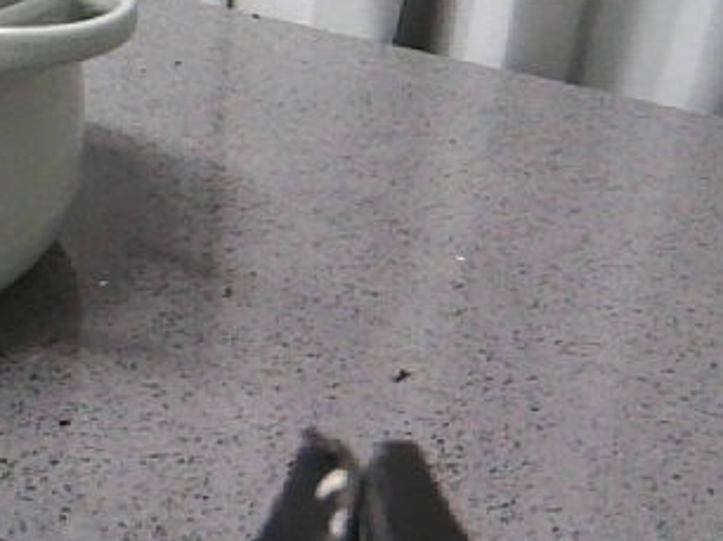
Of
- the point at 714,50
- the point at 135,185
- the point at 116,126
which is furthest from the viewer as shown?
the point at 714,50

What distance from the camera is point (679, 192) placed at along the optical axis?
0.603m

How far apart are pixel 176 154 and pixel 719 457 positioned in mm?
291

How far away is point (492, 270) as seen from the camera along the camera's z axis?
506 millimetres

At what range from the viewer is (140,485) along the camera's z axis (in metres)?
0.358

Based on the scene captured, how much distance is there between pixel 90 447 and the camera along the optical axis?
1.213 ft

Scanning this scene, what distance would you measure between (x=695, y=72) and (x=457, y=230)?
0.240 meters

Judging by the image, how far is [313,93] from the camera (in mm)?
651

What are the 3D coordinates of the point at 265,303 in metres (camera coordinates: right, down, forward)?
(-0.038, 0.013, 0.458)

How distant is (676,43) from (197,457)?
0.442 meters

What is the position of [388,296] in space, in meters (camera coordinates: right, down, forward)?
(0.011, 0.011, 0.475)

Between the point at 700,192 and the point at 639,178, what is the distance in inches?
1.27

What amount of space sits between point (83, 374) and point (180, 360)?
0.114 ft

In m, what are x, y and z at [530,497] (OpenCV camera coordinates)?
(0.055, 0.073, 0.379)

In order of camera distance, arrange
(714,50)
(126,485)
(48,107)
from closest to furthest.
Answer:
(126,485) < (48,107) < (714,50)

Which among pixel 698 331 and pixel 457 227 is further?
pixel 457 227

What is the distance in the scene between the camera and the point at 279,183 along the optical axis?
1.808 ft

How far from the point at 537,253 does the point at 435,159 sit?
0.324 ft

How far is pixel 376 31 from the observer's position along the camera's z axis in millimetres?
737

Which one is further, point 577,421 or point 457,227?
point 457,227

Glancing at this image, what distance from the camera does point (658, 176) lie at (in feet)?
2.029

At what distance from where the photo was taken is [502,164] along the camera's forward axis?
60.4 centimetres

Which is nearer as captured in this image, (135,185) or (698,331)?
(698,331)
